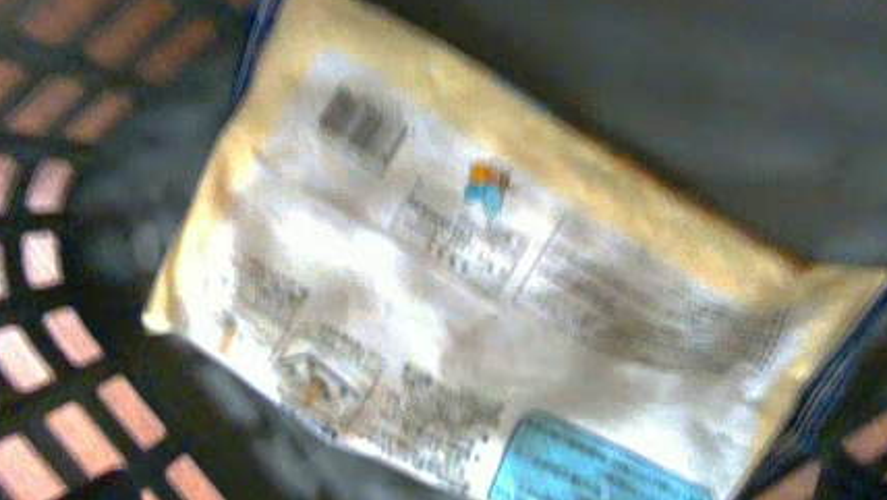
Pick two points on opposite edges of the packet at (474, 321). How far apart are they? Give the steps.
Real size ≈ 12.1 cm
Edge pixels: (396, 467), (577, 131)
Size in the image = √((577 − 396)² + (467 − 131)²) = 382 px
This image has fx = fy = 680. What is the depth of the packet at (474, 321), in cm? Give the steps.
Distance from the camera = focal length × real size / size in the image = 680 × 12.1 / 382 = 21.5 cm
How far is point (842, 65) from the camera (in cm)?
22.1
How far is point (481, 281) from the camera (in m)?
0.215
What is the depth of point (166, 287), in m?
0.215
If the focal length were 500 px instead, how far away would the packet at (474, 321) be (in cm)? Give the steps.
Distance from the camera = focal length × real size / size in the image = 500 × 12.1 / 382 = 15.8 cm
